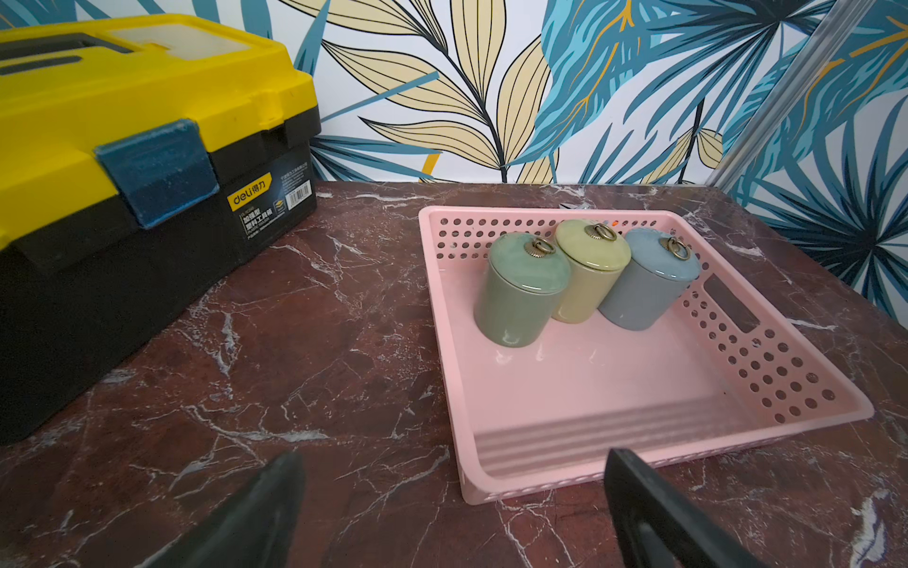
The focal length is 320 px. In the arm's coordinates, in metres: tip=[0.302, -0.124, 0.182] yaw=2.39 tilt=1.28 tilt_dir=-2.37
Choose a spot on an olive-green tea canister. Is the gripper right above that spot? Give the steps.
Olive-green tea canister: pixel (528, 273)
Spot straight below the gripper: (407, 559)
Error right in the picture ≈ 0.080 m
Error up in the picture ≈ 0.176 m
Picture right, in the arm's axes = (cos(yaw), sin(yaw)) = (cos(2.39), sin(2.39)) = (-0.731, 0.683)
Picture up, in the arm's axes = (-sin(yaw), cos(yaw)) = (-0.683, -0.731)
Move = error right × picture right + error up × picture up = 0.080 × (-0.731, 0.683) + 0.176 × (-0.683, -0.731) = (-0.179, -0.074) m
Goal = tip + move = (0.302, -0.124) + (-0.179, -0.074) = (0.123, -0.198) m
Length of the move = √((-0.179)² + (-0.074)²) = 0.194 m
Lined up (within 0.02 m)? 0.194 ≥ 0.02, so no
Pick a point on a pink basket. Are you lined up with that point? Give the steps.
Pink basket: pixel (720, 381)
Spot straight below the gripper: (407, 559)
Error right in the picture ≈ 0.326 m
Error up in the picture ≈ 0.148 m
Picture right, in the arm's axes = (cos(yaw), sin(yaw)) = (cos(2.39), sin(2.39)) = (-0.731, 0.683)
Picture up, in the arm's axes = (-sin(yaw), cos(yaw)) = (-0.683, -0.731)
Move = error right × picture right + error up × picture up = 0.326 × (-0.731, 0.683) + 0.148 × (-0.683, -0.731) = (-0.339, 0.114) m
Goal = tip + move = (0.302, -0.124) + (-0.339, 0.114) = (-0.037, -0.010) m
Length of the move = √((-0.339)² + 0.114²) = 0.358 m
Lined up (within 0.02 m)? 0.358 ≥ 0.02, so no
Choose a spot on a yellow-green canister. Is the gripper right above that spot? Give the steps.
Yellow-green canister: pixel (597, 249)
Spot straight below the gripper: (407, 559)
Error right in the picture ≈ 0.157 m
Error up in the picture ≈ 0.217 m
Picture right, in the arm's axes = (cos(yaw), sin(yaw)) = (cos(2.39), sin(2.39)) = (-0.731, 0.683)
Picture up, in the arm's axes = (-sin(yaw), cos(yaw)) = (-0.683, -0.731)
Move = error right × picture right + error up × picture up = 0.157 × (-0.731, 0.683) + 0.217 × (-0.683, -0.731) = (-0.263, -0.051) m
Goal = tip + move = (0.302, -0.124) + (-0.263, -0.051) = (0.039, -0.175) m
Length of the move = √((-0.263)² + (-0.051)²) = 0.268 m
Lined up (within 0.02 m)? 0.268 ≥ 0.02, so no
